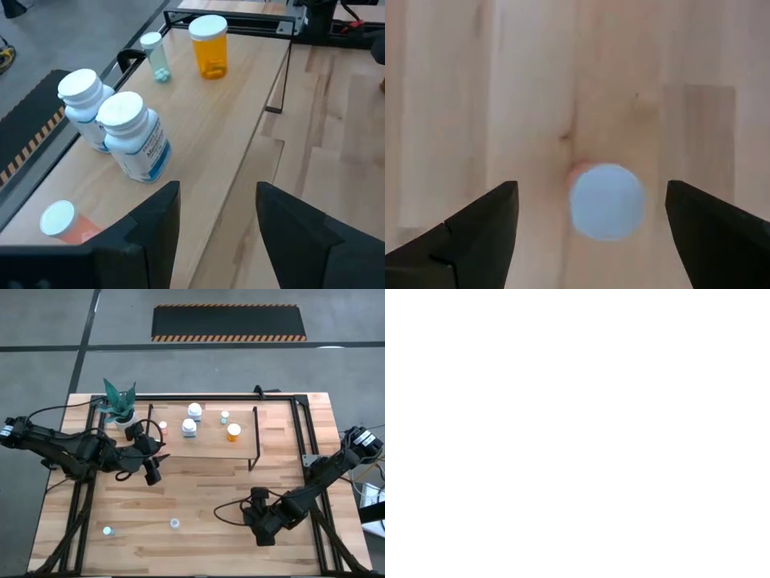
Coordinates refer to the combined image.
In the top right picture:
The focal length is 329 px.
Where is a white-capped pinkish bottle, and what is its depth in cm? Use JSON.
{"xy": [604, 202], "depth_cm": 11.2}
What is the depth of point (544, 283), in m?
0.167
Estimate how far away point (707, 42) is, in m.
0.177
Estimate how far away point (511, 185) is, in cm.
10.2
